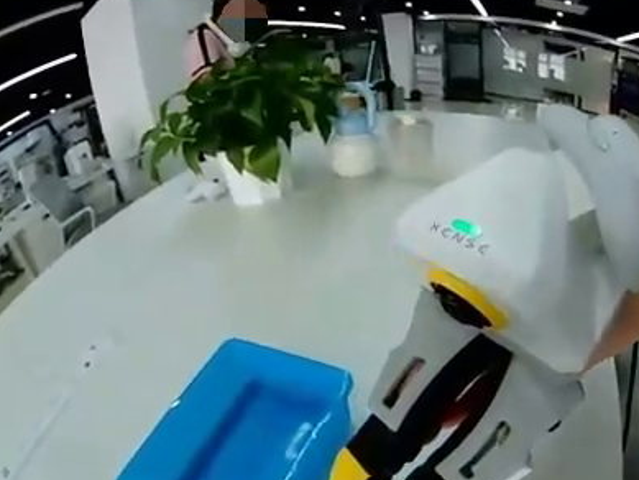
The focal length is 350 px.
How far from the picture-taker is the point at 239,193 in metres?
0.723

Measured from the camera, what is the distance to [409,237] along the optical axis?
0.312ft

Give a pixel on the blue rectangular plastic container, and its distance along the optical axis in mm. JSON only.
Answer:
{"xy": [243, 447], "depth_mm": 246}

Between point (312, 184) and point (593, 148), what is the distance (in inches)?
27.63

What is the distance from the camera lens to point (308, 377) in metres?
0.259

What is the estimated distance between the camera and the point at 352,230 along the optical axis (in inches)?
21.41

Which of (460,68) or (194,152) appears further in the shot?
(460,68)

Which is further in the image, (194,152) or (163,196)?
(163,196)

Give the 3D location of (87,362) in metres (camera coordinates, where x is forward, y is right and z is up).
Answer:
(0.384, -0.331, -0.146)

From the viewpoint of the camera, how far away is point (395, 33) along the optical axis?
4.843 metres

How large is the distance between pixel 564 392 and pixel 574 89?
6151 millimetres

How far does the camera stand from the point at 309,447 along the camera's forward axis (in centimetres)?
20.1

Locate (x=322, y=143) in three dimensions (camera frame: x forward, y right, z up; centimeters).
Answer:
(109.5, 0.6, 31.4)

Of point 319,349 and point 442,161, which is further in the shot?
point 442,161

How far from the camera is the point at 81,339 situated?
1.423ft

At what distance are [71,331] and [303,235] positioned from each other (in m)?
0.428

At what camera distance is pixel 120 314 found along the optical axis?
1.527 feet

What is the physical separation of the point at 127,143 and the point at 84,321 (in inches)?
116.42
